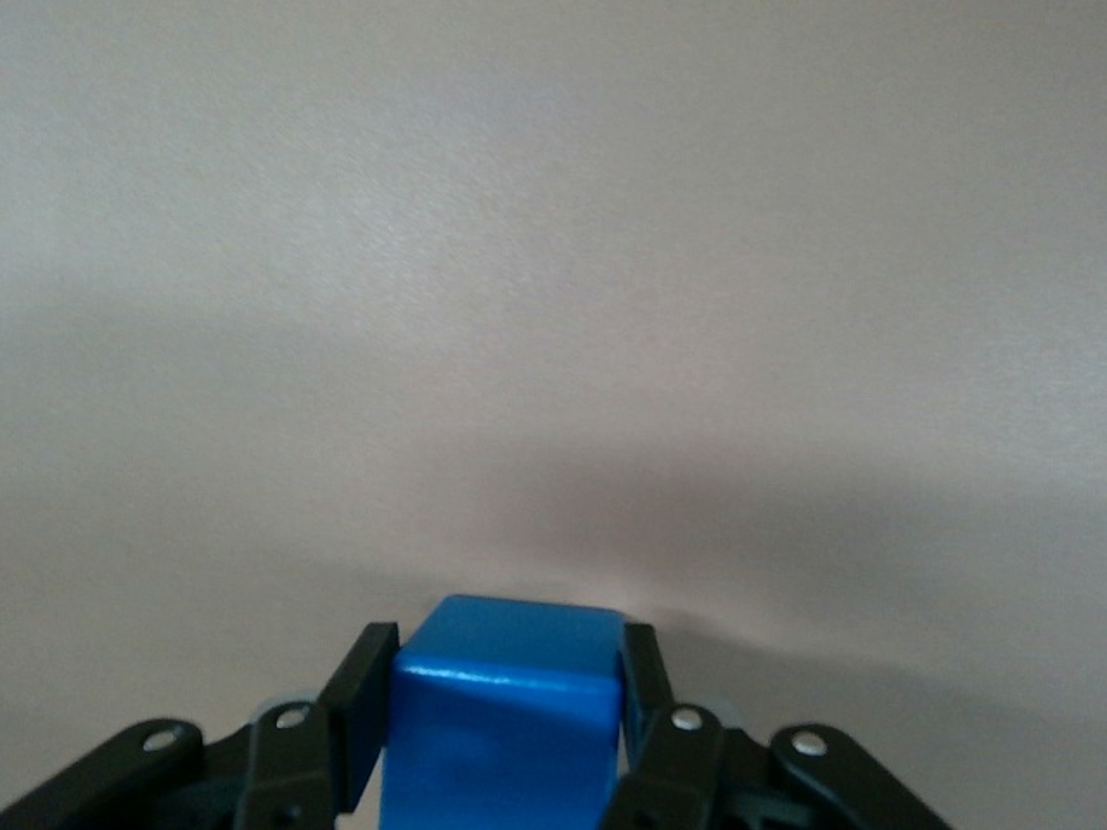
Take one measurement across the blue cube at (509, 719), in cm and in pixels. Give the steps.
Real size ≈ 4.6 cm
Edge pixels: (390, 710), (617, 728)
Size in pixels = √((617 − 390)² + (728 − 710)²) = 228 px
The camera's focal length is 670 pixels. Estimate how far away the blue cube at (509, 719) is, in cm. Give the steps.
Distance = focal length × real size ÷ size in pixels = 670 × 4.6 ÷ 228 = 13.5 cm
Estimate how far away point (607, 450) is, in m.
0.181
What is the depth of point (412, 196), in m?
0.183
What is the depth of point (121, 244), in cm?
19.2
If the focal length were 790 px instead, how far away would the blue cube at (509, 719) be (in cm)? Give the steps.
Distance = focal length × real size ÷ size in pixels = 790 × 4.6 ÷ 228 = 15.9 cm
